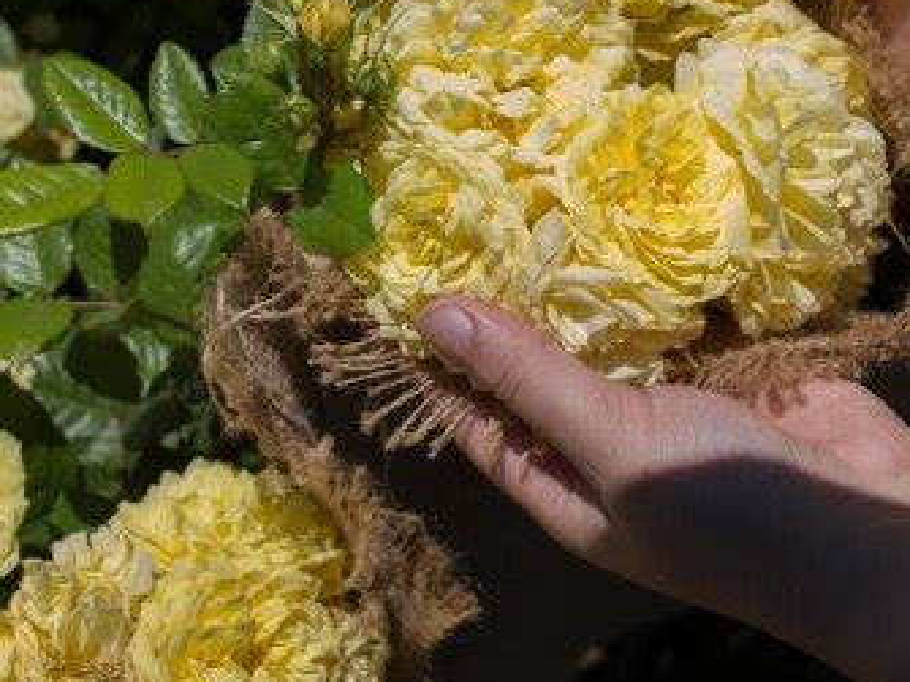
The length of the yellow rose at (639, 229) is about eight centimetres.
